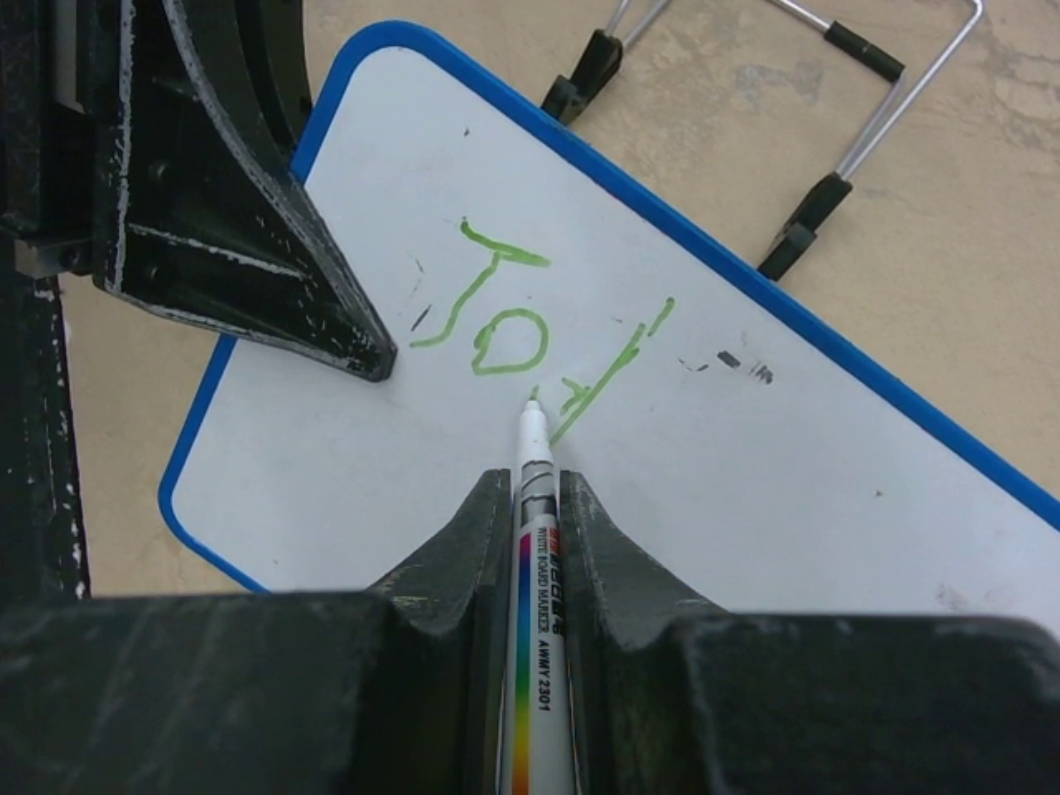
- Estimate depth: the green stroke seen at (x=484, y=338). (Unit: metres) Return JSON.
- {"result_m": 0.186}
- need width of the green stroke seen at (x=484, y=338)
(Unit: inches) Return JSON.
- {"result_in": 0.8}
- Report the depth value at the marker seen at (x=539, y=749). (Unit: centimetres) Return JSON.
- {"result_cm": 9.2}
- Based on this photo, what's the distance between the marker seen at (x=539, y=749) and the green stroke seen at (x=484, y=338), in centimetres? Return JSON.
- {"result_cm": 11.8}
